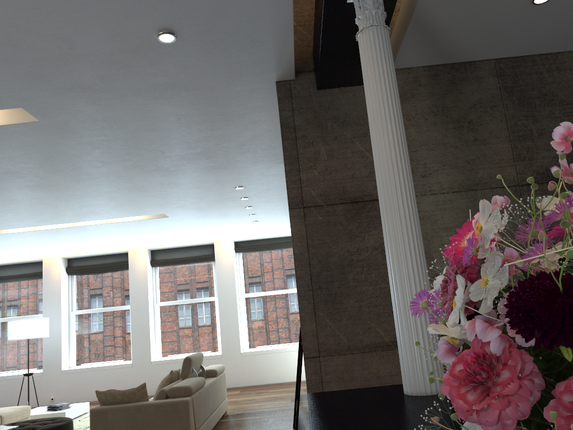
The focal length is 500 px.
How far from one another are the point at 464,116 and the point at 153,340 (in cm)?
864

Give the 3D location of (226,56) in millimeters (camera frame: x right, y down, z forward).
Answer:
(-389, -1036, 3240)

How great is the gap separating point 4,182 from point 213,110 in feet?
9.15

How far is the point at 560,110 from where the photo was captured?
11.6 ft

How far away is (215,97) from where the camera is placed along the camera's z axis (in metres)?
3.82

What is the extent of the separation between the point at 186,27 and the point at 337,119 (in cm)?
125

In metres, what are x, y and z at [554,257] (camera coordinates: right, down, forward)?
(0.31, 0.05, 0.56)

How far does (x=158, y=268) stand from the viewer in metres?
10.9

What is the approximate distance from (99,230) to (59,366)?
3.76 meters

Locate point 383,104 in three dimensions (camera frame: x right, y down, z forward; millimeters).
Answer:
(441, -503, 2268)

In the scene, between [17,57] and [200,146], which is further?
[200,146]

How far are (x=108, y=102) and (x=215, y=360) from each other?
7418mm

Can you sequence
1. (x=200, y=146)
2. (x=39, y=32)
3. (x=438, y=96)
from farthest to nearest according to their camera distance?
(x=200, y=146), (x=438, y=96), (x=39, y=32)

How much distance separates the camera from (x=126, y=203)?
669 centimetres

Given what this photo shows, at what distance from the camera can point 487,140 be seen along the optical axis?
11.5 feet

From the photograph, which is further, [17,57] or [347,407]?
[17,57]

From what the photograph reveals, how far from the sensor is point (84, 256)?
35.2 feet

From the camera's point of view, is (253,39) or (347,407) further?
(253,39)

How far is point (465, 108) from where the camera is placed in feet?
11.7

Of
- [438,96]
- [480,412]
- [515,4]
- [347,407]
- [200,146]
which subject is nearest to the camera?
[480,412]

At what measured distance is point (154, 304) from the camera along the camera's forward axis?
10.7m

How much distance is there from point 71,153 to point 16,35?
6.56 feet

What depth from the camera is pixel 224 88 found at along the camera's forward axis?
369 centimetres
